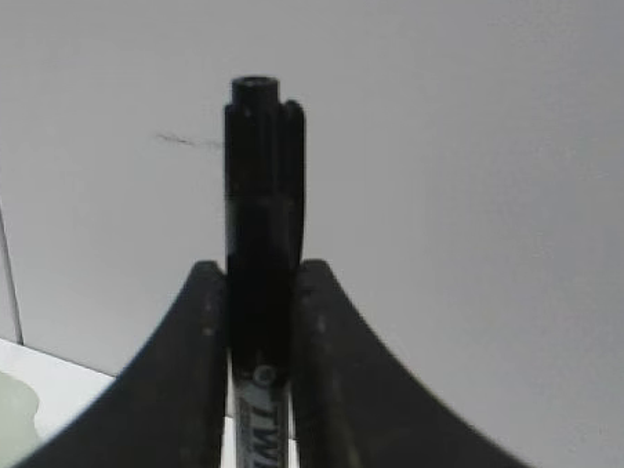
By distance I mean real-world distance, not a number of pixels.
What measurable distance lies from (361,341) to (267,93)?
42 millimetres

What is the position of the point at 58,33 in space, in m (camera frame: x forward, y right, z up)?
(0.320, -0.124, 0.098)

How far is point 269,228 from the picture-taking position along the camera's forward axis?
0.379 feet

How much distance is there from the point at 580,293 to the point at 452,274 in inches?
2.00

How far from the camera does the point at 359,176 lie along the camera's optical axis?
297mm

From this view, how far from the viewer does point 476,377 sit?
0.326 m

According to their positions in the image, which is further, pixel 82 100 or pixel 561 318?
pixel 82 100

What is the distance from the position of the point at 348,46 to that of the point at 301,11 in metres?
0.024

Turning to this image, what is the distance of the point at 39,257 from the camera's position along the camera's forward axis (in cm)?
39.9

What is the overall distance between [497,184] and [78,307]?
0.851 feet

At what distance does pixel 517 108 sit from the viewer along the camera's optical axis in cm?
26.0

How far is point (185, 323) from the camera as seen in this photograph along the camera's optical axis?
0.096m

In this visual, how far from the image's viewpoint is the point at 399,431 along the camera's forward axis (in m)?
0.074

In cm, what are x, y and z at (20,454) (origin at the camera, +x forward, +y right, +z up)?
(31.7, -13.5, -10.2)

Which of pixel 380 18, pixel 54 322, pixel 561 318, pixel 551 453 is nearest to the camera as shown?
pixel 380 18

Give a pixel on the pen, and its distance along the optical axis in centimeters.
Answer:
(264, 205), 11.4 centimeters

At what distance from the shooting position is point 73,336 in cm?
42.0

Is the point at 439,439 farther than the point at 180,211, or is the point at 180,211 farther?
the point at 180,211
